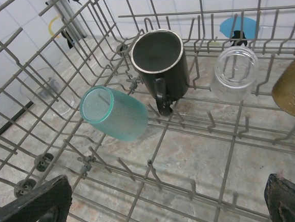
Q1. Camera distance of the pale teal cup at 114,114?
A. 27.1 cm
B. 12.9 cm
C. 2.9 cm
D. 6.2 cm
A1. A. 27.1 cm

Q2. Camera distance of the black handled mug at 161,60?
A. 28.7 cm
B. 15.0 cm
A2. A. 28.7 cm

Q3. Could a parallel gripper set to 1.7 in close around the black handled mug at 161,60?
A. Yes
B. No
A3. B. No

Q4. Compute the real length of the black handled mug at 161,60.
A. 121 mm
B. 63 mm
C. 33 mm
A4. A. 121 mm

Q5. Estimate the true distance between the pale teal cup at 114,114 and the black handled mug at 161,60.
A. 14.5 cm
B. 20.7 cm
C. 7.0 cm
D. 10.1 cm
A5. D. 10.1 cm

